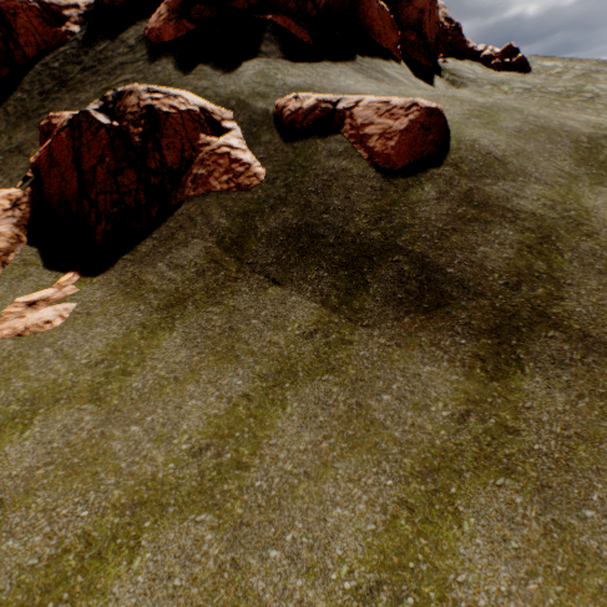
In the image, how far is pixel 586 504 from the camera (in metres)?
5.49

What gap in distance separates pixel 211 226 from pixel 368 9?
1488 centimetres

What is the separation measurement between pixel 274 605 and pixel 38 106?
19.4 metres

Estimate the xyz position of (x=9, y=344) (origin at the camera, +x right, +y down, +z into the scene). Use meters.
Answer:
(-6.15, 0.87, 8.42)

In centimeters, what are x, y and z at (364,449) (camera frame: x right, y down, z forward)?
(97, 232, 628)

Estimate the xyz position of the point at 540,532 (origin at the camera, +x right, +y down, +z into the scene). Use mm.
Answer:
(3179, 3081, 5283)

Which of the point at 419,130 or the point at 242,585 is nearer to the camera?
the point at 242,585

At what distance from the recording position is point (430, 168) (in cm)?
1010

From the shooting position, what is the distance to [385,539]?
526 centimetres

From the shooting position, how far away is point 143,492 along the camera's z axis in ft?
19.1

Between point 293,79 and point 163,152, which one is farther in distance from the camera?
point 293,79

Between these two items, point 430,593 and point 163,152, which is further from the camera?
point 163,152

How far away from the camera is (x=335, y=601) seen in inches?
186

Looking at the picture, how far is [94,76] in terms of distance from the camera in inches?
639

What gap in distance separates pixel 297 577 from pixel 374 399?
295 cm

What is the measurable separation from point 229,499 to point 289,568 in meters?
1.26

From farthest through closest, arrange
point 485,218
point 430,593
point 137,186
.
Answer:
point 137,186, point 485,218, point 430,593

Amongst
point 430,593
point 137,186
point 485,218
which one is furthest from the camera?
point 137,186

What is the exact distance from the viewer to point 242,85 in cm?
1347

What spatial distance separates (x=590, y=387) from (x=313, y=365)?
15.6 feet

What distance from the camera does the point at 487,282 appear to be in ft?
26.5

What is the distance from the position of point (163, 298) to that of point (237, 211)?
301 centimetres

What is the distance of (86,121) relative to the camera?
37.7ft
